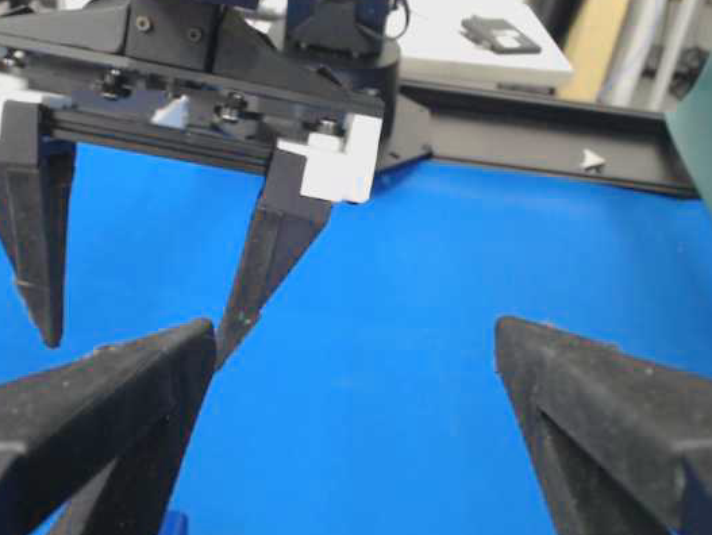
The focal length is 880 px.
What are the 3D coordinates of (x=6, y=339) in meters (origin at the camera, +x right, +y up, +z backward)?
(-0.214, -0.044, -0.539)

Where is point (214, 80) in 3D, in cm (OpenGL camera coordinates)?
(-4.3, 5.7, -27.1)

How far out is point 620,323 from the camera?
0.650m

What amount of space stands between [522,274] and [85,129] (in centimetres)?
45.9

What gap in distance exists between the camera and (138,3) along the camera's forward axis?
0.876 feet

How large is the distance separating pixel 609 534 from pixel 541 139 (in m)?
0.788

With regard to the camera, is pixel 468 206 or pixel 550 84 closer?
pixel 468 206

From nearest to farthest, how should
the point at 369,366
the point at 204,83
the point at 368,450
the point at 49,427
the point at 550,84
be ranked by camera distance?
the point at 49,427 → the point at 204,83 → the point at 368,450 → the point at 369,366 → the point at 550,84

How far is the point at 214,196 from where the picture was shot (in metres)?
0.712

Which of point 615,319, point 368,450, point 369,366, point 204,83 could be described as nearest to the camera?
point 204,83

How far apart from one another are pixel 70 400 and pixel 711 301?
0.662 meters

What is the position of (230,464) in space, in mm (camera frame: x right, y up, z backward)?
(-70, -110, -489)

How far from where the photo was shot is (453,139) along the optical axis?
33.12 inches

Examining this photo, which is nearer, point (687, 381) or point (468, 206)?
point (687, 381)

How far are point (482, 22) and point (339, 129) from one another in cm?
104.7

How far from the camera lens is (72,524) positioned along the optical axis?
0.121m

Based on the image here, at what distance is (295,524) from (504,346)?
34.0 centimetres

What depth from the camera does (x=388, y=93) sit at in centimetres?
76.9

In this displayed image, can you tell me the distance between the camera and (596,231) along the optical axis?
745 mm

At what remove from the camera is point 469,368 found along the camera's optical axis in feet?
1.928

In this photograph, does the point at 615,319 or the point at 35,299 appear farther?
the point at 615,319

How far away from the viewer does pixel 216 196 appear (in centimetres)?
71.3

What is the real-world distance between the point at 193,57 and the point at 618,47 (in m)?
2.657
